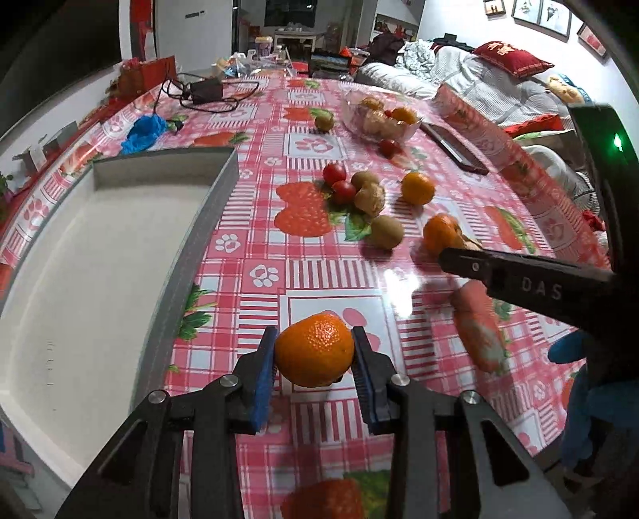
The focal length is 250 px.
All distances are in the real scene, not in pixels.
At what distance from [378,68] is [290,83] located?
1947 mm

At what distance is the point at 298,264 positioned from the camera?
0.17 meters

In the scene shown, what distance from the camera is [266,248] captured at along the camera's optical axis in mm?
176

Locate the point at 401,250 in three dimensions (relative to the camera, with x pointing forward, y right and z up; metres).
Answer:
(0.190, 0.071, 0.018)

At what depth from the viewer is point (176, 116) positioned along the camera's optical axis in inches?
12.87

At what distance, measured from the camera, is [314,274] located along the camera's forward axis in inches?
6.60

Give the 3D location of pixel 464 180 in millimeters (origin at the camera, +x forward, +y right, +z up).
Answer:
(285, 216, 131)

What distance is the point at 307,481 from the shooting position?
0.09m

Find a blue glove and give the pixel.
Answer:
(595, 403)

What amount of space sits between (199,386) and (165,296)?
53 mm

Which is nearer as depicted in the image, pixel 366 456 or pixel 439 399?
pixel 439 399

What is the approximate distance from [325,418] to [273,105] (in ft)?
1.47

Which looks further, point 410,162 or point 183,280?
point 410,162

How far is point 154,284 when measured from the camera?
5.70 inches

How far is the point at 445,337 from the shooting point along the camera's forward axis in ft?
0.49

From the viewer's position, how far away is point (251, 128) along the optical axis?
0.949ft

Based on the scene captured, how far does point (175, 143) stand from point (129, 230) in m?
0.17

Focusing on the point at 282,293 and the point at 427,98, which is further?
the point at 427,98
